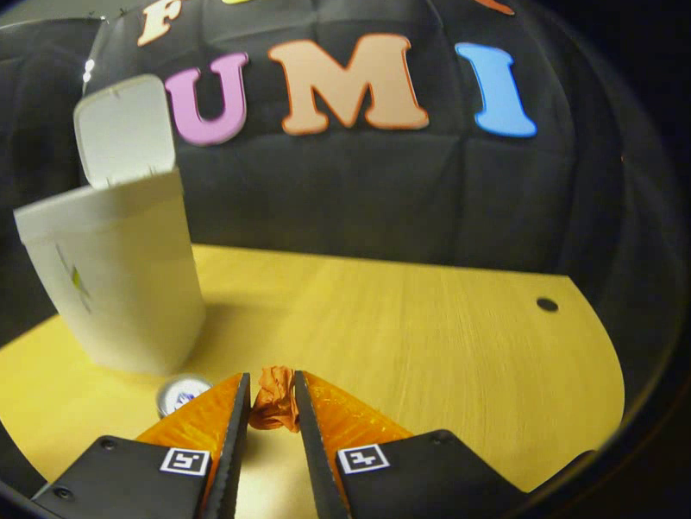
The photo places the wooden table at (413, 331) at a depth of 16.4 inches.
The orange-brown crumpled paper at (275, 402) lies at roughly 4.7 inches from the camera.
The actual distance between the spot at pixel (439, 445) and the bin at (115, 279) is close to 11.7 inches.
